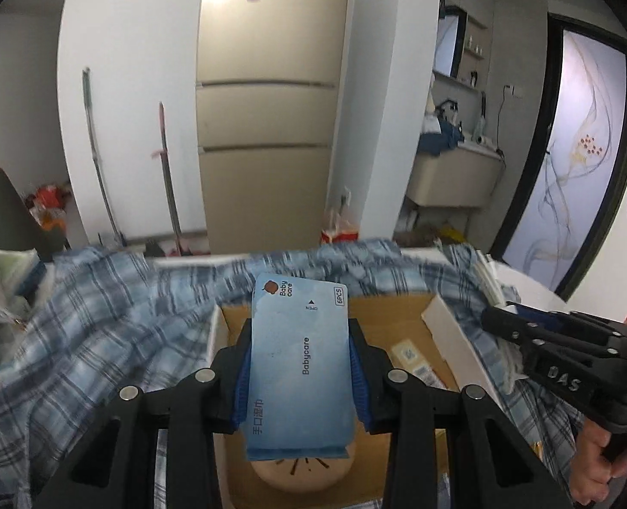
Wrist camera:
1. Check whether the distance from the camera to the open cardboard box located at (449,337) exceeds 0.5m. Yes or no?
no
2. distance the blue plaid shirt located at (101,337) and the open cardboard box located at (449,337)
about 0.37m
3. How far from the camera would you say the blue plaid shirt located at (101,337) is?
about 0.19m
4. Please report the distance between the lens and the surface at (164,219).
about 1.44m
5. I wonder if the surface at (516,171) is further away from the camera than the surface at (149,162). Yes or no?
yes
